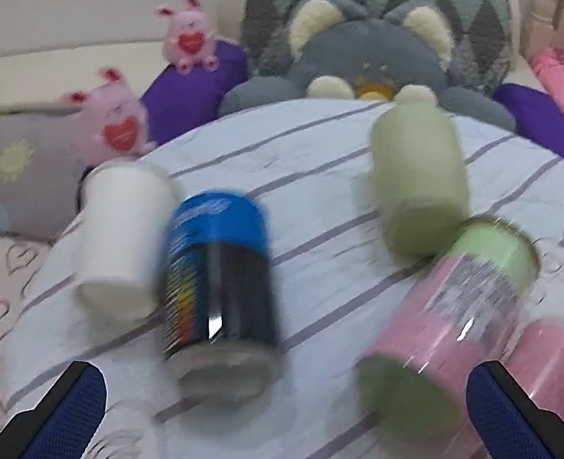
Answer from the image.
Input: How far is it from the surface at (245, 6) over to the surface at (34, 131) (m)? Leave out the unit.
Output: 0.597
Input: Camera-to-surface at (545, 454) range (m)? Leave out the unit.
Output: 0.067
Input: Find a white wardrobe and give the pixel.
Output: Not in view
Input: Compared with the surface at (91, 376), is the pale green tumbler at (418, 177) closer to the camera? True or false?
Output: False
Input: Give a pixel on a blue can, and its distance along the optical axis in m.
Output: (222, 289), 0.218 metres
